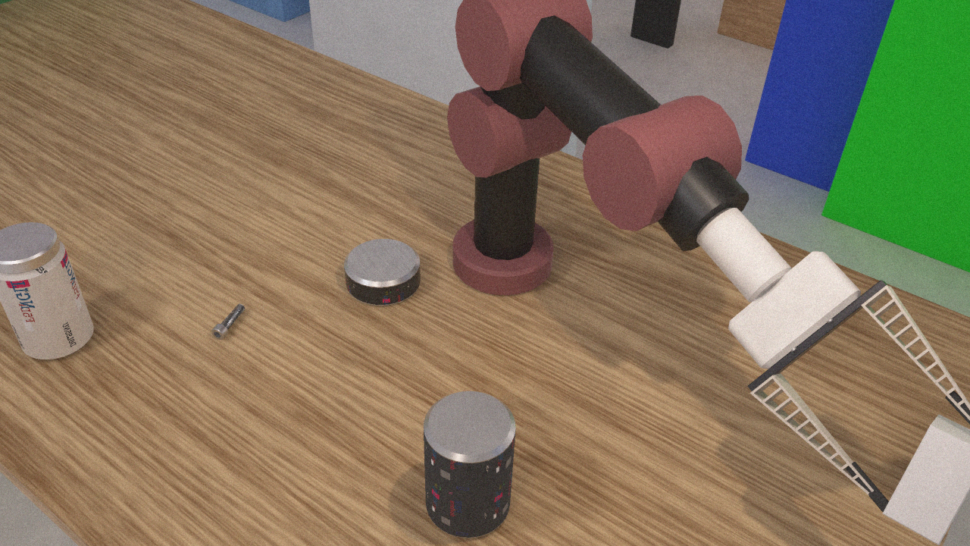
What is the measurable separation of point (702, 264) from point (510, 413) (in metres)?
0.426

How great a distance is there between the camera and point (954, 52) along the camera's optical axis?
77.13 inches

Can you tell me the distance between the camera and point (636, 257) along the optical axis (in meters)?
1.030

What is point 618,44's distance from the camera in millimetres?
3198

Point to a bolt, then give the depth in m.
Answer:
(227,322), 0.908 m

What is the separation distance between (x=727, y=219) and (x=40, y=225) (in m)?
0.646

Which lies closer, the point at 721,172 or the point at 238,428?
the point at 721,172

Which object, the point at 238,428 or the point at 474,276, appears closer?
the point at 238,428

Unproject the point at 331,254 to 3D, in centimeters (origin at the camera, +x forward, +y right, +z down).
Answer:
(101.9, -18.3, -2.2)

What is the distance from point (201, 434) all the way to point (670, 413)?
45.2 cm

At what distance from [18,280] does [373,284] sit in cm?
34.1

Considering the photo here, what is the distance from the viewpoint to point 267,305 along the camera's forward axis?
37.28 inches

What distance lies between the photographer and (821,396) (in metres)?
0.863

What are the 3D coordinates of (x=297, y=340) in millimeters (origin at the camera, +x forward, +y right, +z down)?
(905, -199, 72)

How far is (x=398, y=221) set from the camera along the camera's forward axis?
1.073 meters

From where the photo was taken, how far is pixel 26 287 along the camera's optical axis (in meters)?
0.807

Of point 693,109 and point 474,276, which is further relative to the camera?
point 474,276

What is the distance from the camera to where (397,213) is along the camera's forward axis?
1.086 m
